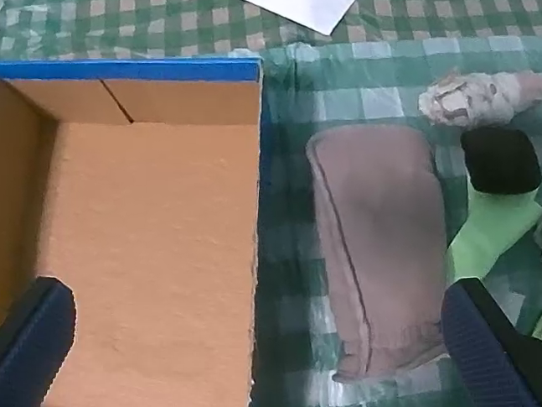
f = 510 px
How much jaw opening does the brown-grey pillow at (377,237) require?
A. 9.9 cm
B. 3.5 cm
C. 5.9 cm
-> A.
